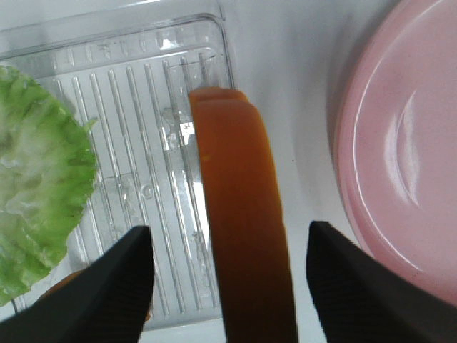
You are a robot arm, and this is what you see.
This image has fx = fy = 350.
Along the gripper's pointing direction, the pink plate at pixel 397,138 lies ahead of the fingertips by 9.7 cm.
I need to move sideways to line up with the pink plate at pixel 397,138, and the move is 10.2 cm to the right.
